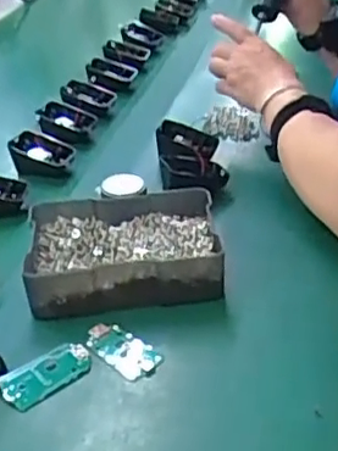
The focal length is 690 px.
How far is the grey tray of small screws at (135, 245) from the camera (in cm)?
59.9
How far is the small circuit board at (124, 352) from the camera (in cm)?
52.1
